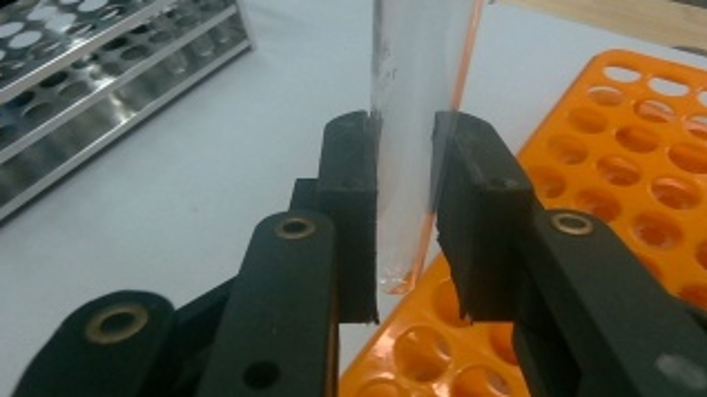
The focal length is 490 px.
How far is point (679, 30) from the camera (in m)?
0.38
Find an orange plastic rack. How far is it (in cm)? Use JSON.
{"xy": [676, 150], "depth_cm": 20.9}
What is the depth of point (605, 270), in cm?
6.4
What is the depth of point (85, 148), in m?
0.31
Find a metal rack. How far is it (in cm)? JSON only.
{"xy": [63, 74], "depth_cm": 30.2}
